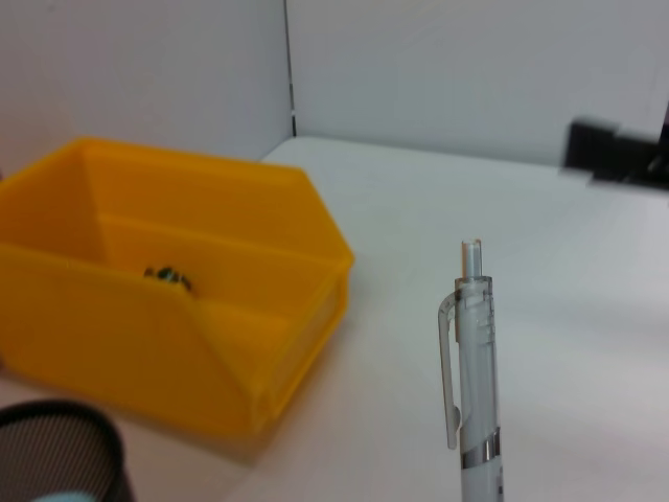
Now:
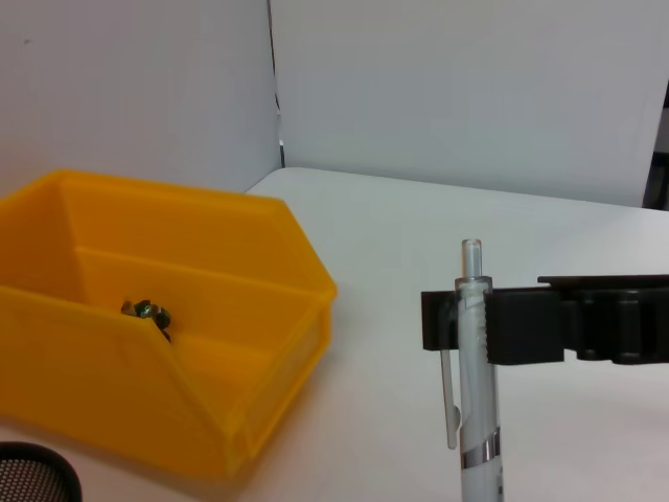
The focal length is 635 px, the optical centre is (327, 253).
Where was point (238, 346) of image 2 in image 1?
[257, 312]
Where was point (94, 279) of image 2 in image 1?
[117, 246]
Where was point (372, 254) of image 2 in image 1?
[385, 224]
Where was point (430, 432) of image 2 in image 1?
[443, 395]
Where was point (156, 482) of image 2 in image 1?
[183, 440]
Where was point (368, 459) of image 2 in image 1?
[384, 420]
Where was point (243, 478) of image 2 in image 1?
[265, 436]
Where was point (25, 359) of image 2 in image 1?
[58, 322]
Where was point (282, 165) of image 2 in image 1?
[294, 134]
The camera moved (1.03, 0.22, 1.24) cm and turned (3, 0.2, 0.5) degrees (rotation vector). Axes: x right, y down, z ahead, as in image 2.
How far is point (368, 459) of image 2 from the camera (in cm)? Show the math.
Match in image 1: (384, 420)
Lens distortion: small
Without the rotation = (384, 420) rotated by (-3, -0.2, -0.5) degrees = (384, 456)
Disparity in x = 384 - 368 = 16 px
Pixels from centre = 384 - 327 = 57 px
Depth = (focal length * move right - pixels from centre * move ahead) / disparity = (635 * 1.03 - 57 * 1.24) / 16 = (654.05 - 70.68) / 16 = 583.37 / 16 = 36.5 cm
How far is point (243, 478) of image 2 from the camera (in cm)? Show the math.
Match in image 1: (265, 436)
Lens distortion: small
Without the rotation = (265, 436) rotated by (-3, -0.2, -0.5) degrees = (263, 473)
Disparity in x = 263 - 243 = 20 px
Pixels from centre = 263 - 327 = -64 px
Depth = (focal length * move right - pixels from centre * move ahead) / disparity = (635 * 1.03 - (-64) * 1.24) / 20 = (654.05 - (-79.36)) / 20 = 733.41 / 20 = 36.7 cm
